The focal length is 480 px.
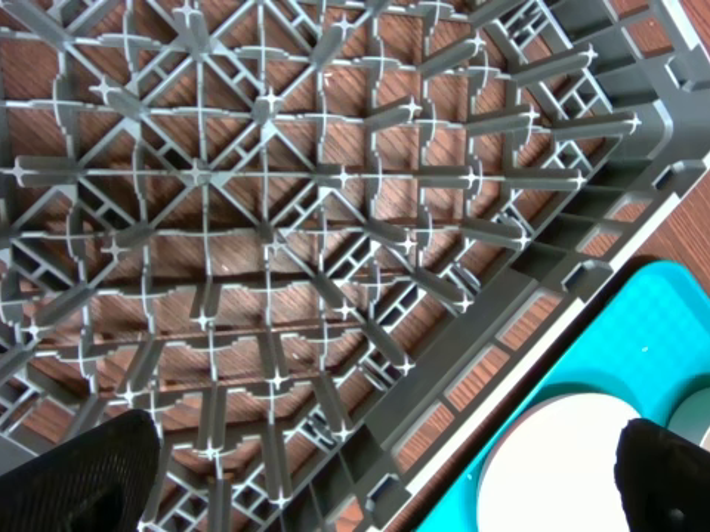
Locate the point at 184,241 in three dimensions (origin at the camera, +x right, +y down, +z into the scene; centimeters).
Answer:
(-11.3, -1.6, 32.9)

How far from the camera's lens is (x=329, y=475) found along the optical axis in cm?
36.3

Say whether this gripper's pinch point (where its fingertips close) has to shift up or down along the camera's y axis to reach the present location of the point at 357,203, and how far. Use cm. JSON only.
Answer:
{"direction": "up", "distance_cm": 7.9}

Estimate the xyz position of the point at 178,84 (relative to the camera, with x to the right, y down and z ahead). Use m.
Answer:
(-0.109, -0.112, 0.305)

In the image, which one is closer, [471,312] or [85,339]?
[85,339]

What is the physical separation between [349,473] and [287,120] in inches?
9.77

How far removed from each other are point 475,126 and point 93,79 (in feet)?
0.806

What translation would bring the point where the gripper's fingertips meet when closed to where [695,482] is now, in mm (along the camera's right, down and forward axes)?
(46, -1, -26)

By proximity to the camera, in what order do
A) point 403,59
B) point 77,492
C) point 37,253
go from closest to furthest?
1. point 77,492
2. point 37,253
3. point 403,59

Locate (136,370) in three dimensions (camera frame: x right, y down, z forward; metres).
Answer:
(-0.128, 0.061, 0.291)

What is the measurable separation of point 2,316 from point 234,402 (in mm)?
153

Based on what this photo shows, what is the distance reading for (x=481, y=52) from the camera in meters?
0.344

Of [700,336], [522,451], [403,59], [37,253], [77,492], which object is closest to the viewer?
[77,492]

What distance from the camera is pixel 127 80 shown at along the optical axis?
11.93 inches

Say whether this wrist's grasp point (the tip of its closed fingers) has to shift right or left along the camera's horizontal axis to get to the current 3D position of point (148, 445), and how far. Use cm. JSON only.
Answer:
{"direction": "left", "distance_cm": 4.6}

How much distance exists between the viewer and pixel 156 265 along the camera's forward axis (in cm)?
32.8

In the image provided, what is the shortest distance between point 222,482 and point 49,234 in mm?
205

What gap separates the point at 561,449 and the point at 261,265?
311 mm

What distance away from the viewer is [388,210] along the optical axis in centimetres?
35.2

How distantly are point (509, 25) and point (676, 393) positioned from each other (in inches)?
15.24

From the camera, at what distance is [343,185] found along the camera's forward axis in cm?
31.7

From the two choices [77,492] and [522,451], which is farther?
[522,451]

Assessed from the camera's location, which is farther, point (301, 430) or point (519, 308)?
point (301, 430)

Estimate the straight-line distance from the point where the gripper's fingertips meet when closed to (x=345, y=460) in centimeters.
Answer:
28.5

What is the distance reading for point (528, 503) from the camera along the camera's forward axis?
42.4 cm

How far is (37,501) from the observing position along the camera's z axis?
67 millimetres

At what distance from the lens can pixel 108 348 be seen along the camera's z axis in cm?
32.6
